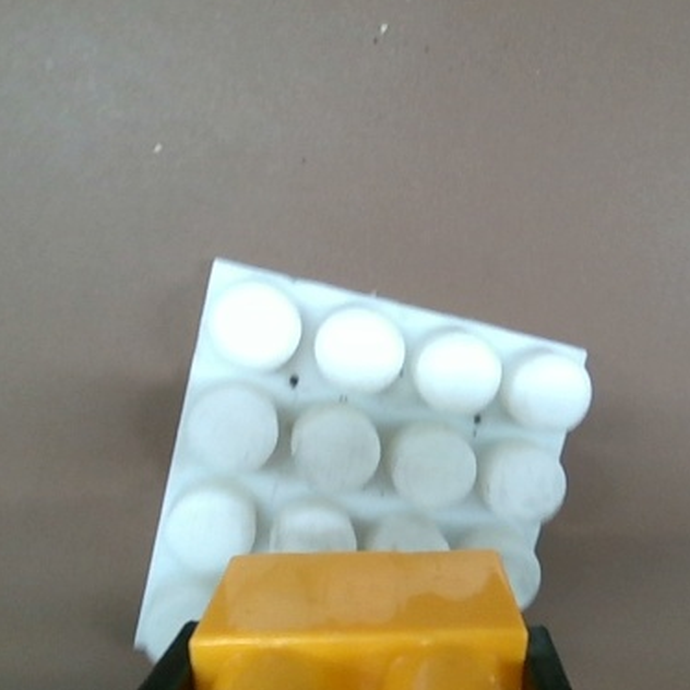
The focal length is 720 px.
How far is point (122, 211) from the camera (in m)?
0.21
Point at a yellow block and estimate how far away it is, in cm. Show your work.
Position in the image: (342, 665)
Edges: (196, 685), (519, 685)
Size in pixels = 519 − 196 = 323 px
Real size ≈ 6.1 cm
Depth = focal length × real size / size in pixels = 720 × 6.1 / 323 = 13.6 cm
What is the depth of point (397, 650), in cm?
13.2
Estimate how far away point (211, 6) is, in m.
0.21
